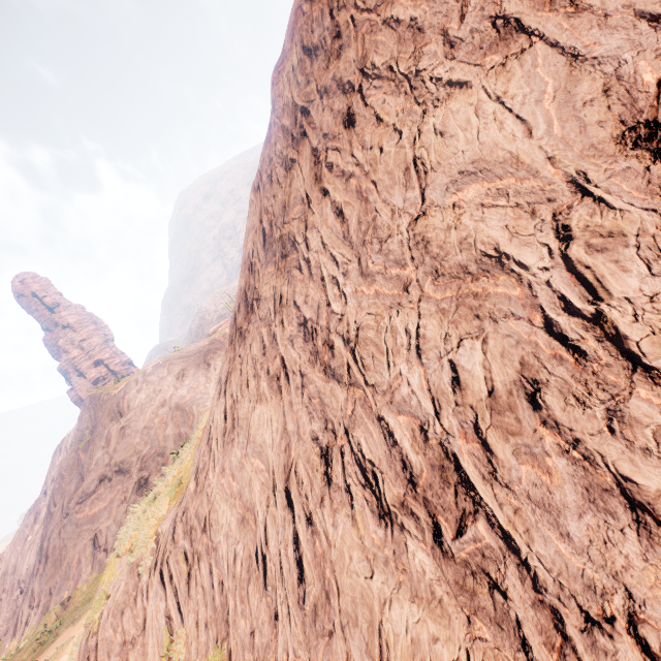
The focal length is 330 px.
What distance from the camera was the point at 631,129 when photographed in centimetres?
189

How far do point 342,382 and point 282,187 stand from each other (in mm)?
4299

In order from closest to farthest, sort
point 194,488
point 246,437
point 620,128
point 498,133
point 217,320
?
1. point 620,128
2. point 498,133
3. point 246,437
4. point 194,488
5. point 217,320

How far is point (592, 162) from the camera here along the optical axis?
6.64ft

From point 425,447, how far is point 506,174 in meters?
2.14

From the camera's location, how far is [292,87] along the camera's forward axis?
5969 mm

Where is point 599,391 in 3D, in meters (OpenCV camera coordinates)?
(1.47, 0.34, 1.81)

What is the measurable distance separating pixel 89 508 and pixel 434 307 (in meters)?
29.5

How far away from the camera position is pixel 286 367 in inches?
185

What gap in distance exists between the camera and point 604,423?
1.77m

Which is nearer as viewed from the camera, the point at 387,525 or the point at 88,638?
the point at 387,525

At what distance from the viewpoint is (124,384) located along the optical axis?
27328mm

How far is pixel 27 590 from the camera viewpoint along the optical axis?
23828mm

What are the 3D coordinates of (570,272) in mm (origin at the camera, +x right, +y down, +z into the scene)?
(1472, -358, 2025)

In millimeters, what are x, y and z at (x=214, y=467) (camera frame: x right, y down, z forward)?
(-2133, 2512, 6066)

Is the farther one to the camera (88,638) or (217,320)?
(217,320)

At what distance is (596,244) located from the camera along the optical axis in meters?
1.95

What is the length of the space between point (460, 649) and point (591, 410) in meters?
1.68

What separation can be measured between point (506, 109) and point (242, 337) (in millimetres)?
5622

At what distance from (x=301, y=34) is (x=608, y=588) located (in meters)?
7.64

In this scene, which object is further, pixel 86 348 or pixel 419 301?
pixel 86 348

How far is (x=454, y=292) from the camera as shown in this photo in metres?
2.61

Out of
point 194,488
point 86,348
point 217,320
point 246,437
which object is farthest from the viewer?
point 217,320
